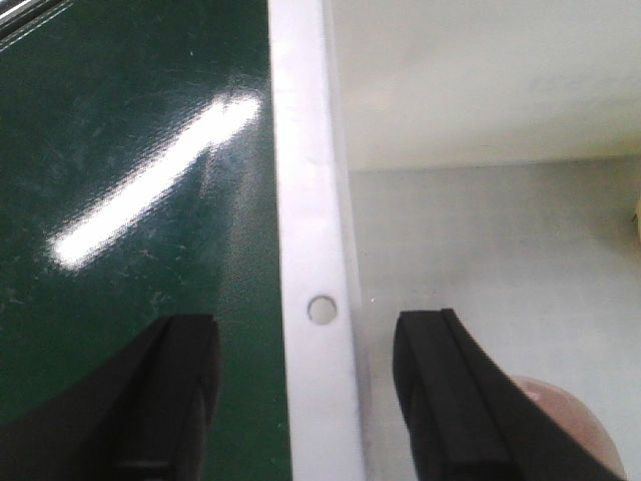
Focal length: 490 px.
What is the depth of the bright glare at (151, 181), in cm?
34.5
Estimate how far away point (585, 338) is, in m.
0.317
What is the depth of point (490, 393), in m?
0.083
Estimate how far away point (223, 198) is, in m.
0.352
